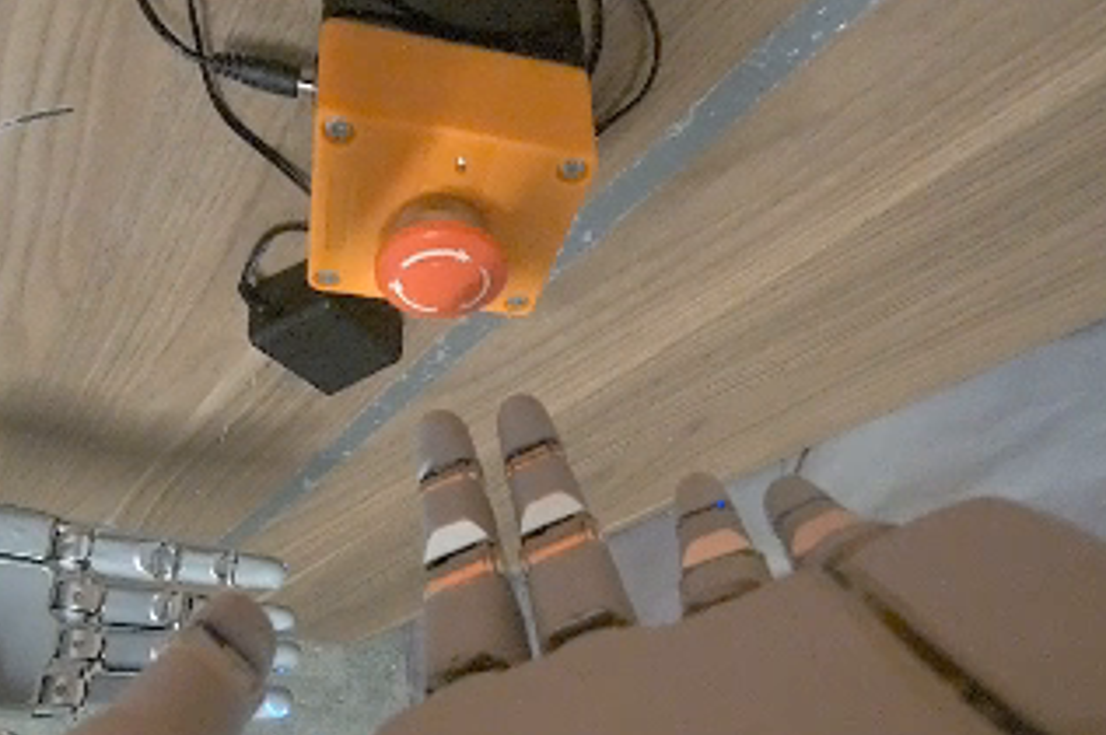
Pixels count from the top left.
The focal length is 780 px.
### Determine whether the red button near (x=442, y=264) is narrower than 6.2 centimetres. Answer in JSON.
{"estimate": true}

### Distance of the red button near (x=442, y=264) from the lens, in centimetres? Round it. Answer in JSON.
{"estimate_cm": 23}

